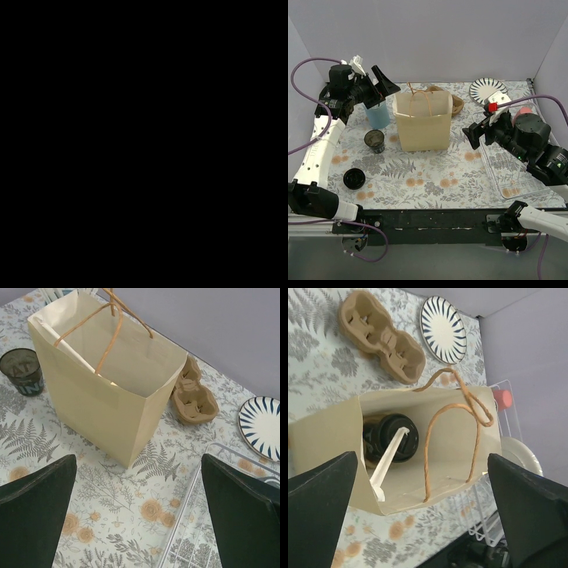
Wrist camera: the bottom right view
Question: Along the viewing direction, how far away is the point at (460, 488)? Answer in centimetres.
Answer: 28.2 cm from the camera.

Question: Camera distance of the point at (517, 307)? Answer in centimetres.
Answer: The camera is 80.8 cm from the point at (517, 307).

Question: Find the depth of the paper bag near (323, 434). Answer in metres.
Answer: 0.260 m, roughly.

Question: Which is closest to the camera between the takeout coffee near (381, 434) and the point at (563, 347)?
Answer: The nearer one is the takeout coffee near (381, 434).

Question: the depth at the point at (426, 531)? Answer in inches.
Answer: Approximately 23.2 in.

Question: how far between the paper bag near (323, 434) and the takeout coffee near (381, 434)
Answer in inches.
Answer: That's roughly 5.7 in.

